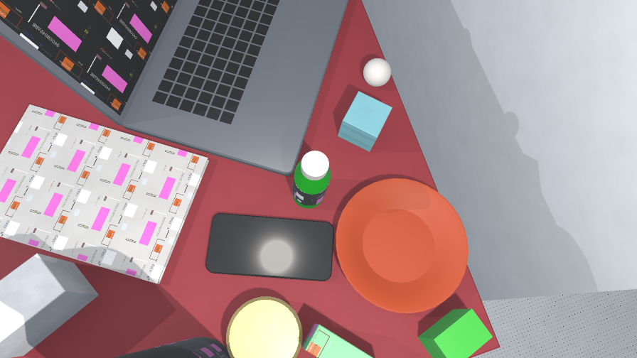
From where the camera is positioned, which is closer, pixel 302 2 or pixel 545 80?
pixel 302 2

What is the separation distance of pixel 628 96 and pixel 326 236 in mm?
476

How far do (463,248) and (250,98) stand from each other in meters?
0.35

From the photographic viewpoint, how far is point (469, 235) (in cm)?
113.9

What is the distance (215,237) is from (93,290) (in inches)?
5.93

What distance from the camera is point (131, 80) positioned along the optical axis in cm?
55.0

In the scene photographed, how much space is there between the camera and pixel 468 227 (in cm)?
113.2

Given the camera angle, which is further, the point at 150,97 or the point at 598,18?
the point at 598,18

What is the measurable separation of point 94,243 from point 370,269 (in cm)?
33.8

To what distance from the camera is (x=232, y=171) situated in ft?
1.82

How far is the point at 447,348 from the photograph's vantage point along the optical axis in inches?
17.91

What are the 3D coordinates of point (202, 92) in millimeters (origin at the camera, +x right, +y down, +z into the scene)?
(-159, -119, 572)

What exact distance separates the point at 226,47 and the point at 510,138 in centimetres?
60.6

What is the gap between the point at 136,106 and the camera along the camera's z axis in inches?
21.96

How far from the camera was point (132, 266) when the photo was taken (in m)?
0.49

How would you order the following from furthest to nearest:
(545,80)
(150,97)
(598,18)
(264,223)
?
(545,80), (598,18), (150,97), (264,223)

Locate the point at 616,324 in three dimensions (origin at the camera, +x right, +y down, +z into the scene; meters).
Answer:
(0.932, 0.454, 1.299)

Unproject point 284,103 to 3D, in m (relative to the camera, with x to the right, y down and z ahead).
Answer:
(-0.047, -0.106, 0.580)

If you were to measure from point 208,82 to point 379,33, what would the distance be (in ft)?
3.11

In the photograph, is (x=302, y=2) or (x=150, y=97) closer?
(x=150, y=97)

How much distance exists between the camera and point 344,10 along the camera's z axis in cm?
64.0

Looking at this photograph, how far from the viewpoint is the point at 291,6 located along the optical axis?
63.3cm

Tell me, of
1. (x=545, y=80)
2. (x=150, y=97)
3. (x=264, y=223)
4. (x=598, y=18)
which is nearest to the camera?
(x=264, y=223)
